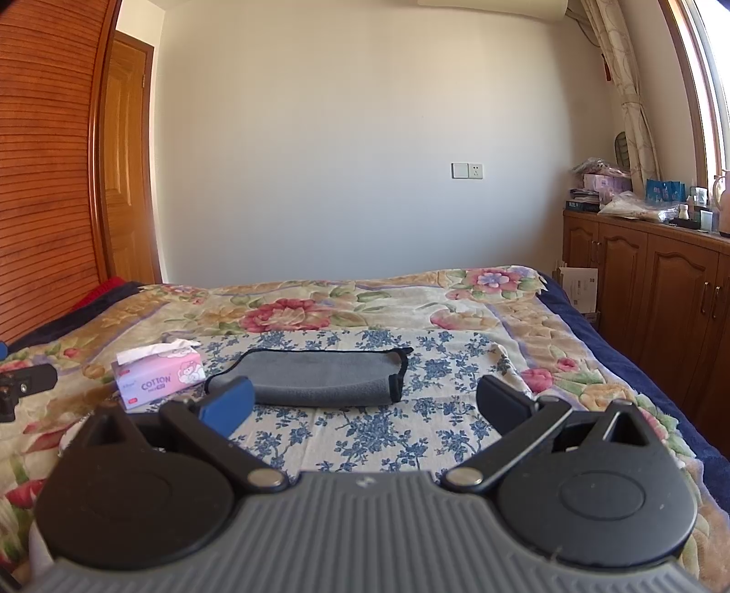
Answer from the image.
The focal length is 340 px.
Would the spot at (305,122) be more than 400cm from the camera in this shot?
Nope
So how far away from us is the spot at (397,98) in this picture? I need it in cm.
Close to 159cm.
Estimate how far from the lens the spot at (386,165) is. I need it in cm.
171cm.
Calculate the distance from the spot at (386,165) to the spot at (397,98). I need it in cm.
Estimated: 39cm.
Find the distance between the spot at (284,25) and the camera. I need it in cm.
Its depth is about 147cm.
